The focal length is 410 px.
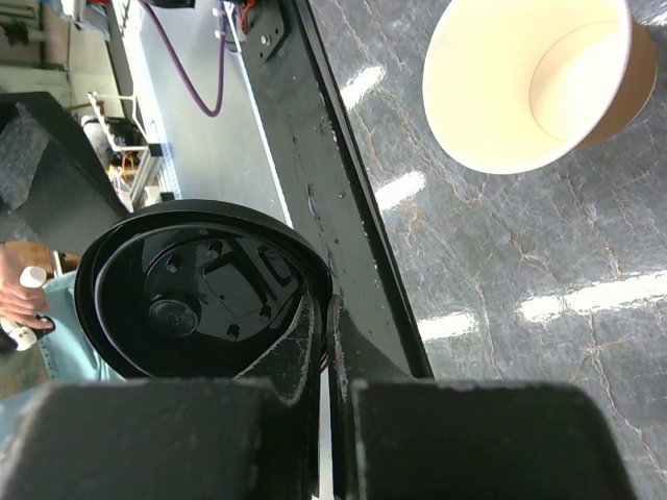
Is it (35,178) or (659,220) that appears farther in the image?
(659,220)

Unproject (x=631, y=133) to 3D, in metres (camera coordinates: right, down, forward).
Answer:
(0.160, -0.063, 0.216)

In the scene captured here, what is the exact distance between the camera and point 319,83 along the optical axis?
0.413m

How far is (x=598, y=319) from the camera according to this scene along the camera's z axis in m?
0.244

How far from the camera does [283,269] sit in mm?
148

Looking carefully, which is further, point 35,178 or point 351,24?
point 351,24

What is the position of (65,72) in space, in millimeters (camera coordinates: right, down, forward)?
(-2521, -1691, 3815)

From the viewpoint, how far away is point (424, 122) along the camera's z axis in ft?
1.044

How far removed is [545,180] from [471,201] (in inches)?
2.16

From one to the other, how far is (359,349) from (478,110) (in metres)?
0.161

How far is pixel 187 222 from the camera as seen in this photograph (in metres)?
0.128

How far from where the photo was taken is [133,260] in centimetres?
14.4

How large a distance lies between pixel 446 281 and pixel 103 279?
25.6 cm

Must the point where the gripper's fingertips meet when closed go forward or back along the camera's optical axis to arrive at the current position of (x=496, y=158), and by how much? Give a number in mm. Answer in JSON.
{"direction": "forward", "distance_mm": 36}

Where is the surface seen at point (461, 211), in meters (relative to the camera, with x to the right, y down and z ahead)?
(0.097, -0.029, 0.306)

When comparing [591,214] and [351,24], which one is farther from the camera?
[351,24]

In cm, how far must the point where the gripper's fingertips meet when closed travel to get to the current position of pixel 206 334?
5.2

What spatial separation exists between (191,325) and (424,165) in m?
0.233

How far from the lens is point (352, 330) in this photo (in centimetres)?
11.1

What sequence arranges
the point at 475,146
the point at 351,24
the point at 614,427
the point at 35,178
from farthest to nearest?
1. the point at 351,24
2. the point at 614,427
3. the point at 475,146
4. the point at 35,178

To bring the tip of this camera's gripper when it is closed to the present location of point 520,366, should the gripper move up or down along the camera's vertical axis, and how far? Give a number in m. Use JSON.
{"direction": "down", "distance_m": 0.061}

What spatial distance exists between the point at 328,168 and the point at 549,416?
1.316 ft

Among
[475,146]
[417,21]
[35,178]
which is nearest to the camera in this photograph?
[35,178]

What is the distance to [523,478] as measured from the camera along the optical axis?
3.0 cm

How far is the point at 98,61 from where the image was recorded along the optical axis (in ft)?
12.793

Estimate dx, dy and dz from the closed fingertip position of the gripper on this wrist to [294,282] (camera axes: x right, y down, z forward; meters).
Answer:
(-0.012, -0.009, 0.001)

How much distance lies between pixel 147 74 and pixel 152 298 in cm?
84.9
